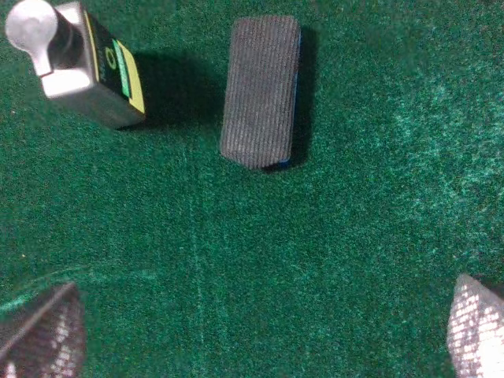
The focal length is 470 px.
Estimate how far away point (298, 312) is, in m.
0.38
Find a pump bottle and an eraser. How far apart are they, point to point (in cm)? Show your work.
Pump bottle: pixel (79, 64), depth ≈ 30.7 cm
Eraser: pixel (260, 92), depth ≈ 36.6 cm
Difference across the image ≈ 11.7 cm
Depth difference = 36.6 - 30.7 = 5.9 cm
Straight-line distance = sqrt(difference across the image^2 + depth difference^2) = sqrt(11.7^2 + 5.9^2) = 13.1 cm
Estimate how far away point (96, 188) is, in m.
0.41
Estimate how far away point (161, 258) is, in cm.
39.6
